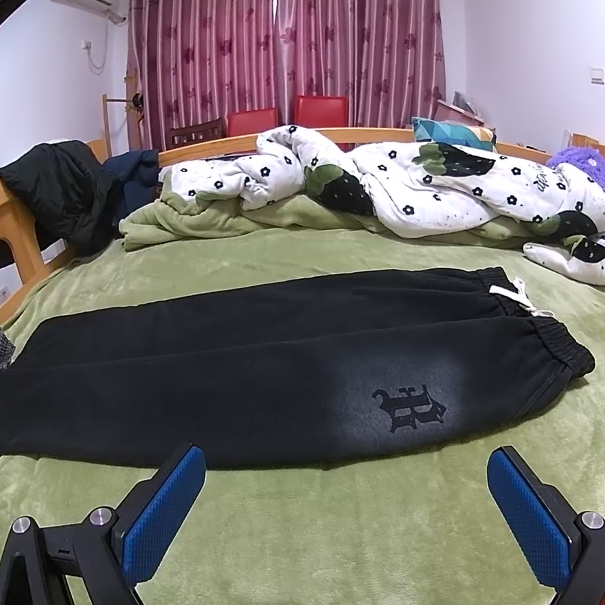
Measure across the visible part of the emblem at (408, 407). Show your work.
True span ≈ 6.2 cm
Edges: (382, 411), (441, 403)
Apparent span = √((441 − 382)² + (411 − 403)²) = 60 px
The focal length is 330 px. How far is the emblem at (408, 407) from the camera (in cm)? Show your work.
Depth = focal length × true span ÷ apparent span = 330 × 6.2 ÷ 60 = 34.1 cm
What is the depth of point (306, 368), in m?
0.365
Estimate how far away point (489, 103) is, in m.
1.599
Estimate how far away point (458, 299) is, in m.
0.479
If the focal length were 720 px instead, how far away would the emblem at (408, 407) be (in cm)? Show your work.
Depth = focal length × true span ÷ apparent span = 720 × 6.2 ÷ 60 = 74.4 cm
